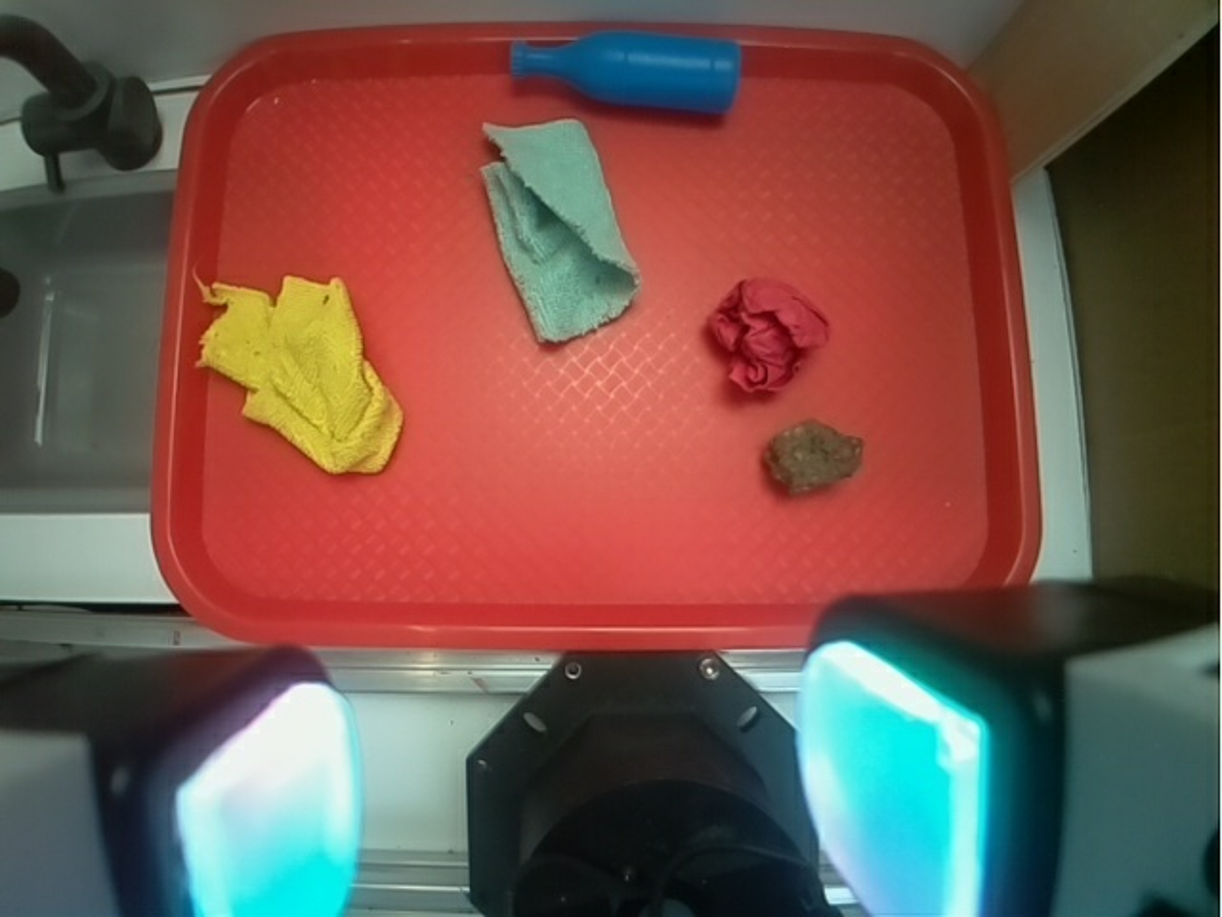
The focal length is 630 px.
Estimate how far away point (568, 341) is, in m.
0.30
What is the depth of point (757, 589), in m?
0.29
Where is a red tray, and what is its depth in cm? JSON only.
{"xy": [231, 574], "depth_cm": 28.7}
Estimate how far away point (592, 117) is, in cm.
30.9
